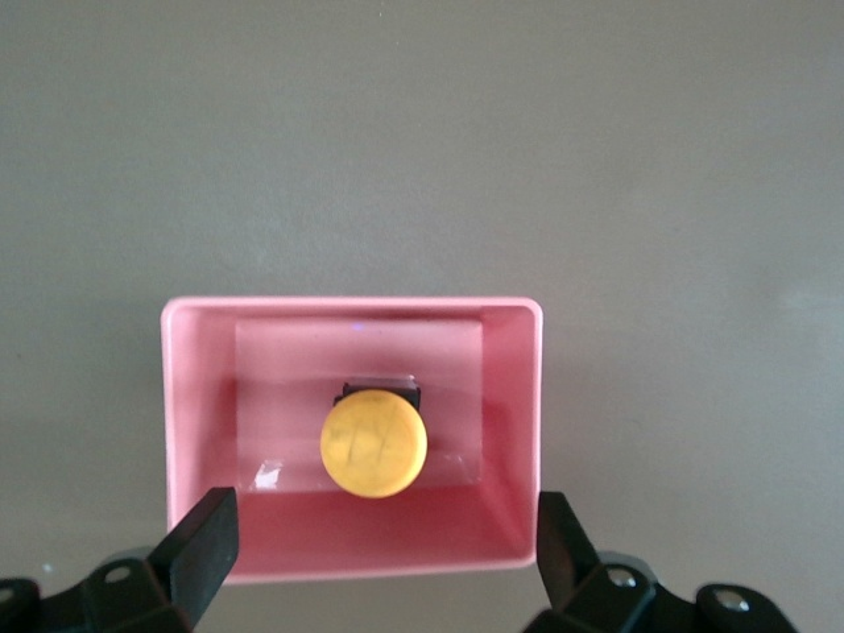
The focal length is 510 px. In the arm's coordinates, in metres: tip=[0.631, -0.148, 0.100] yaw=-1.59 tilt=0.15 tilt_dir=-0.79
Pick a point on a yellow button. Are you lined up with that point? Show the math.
Yellow button: at (373, 442)
Where the gripper would land: (389, 485)
Gap right in the picture ≈ -0.004 m
Gap up in the picture ≈ 0.015 m
Picture right, in the arm's axes = (cos(yaw), sin(yaw)) = (cos(-1.59), sin(-1.59)) = (-0.019, -1.000)
Picture up, in the arm's axes = (-sin(yaw), cos(yaw)) = (1.000, -0.019)
Move = gap right * picture right + gap up * picture up = -0.004 * (-0.019, -1.000) + 0.015 * (1.000, -0.019) = (0.015, 0.004) m
New position = tip + move = (0.631, -0.148) + (0.015, 0.004) = (0.646, -0.144) m
Distance to move = sqrt(0.015^2 + 0.004^2) = 0.016 m
Lined up (within 0.02 m)? 0.016 < 0.02, so yes
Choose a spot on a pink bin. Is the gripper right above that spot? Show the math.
Pink bin: at (256, 365)
Where the gripper would land: (389, 485)
Gap right in the picture ≈ -0.062 m
Gap up in the picture ≈ 0.036 m
Picture right, in the arm's axes = (cos(yaw), sin(yaw)) = (cos(-1.59), sin(-1.59)) = (-0.019, -1.000)
Picture up, in the arm's axes = (-sin(yaw), cos(yaw)) = (1.000, -0.019)
Move = gap right * picture right + gap up * picture up = -0.062 * (-0.019, -1.000) + 0.036 * (1.000, -0.019) = (0.037, 0.061) m
New position = tip + move = (0.631, -0.148) + (0.037, 0.061) = (0.668, -0.087) m
Distance to move = sqrt(0.037^2 + 0.061^2) = 0.071 m
Lined up (within 0.02 m)? 0.071 >= 0.02, so no
